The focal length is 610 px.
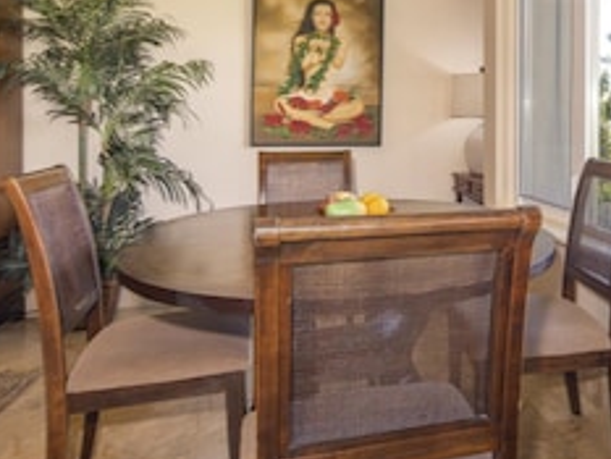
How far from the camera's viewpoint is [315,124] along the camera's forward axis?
3.95 m

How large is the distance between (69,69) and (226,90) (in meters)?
0.84

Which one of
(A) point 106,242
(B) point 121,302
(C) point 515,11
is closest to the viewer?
(C) point 515,11

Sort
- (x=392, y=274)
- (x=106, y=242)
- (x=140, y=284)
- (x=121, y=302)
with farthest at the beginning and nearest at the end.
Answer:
(x=121, y=302) → (x=106, y=242) → (x=140, y=284) → (x=392, y=274)

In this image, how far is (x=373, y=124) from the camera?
3.95m

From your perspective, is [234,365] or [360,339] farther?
[234,365]

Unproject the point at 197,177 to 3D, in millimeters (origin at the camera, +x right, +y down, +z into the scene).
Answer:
(-586, -360, 4032)

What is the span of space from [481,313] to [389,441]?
10.2 inches

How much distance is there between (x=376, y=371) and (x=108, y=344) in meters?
1.11

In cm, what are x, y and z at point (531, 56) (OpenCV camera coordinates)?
(118, -90, 289)

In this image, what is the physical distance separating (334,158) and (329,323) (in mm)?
2104

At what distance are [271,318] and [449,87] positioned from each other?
10.9ft

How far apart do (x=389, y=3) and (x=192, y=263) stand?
9.03 ft

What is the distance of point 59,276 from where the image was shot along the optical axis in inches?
71.2

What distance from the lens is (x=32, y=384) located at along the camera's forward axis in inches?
124

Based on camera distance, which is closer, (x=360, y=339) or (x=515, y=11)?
(x=360, y=339)

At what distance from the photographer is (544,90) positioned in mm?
2793

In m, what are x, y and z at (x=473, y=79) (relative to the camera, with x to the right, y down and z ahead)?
(1.04, -0.92, 3.51)

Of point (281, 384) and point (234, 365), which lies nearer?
point (281, 384)

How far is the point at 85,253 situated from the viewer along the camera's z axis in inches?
83.1

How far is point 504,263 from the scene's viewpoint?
97 centimetres

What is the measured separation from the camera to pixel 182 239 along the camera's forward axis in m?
2.12

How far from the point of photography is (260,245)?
3.01ft
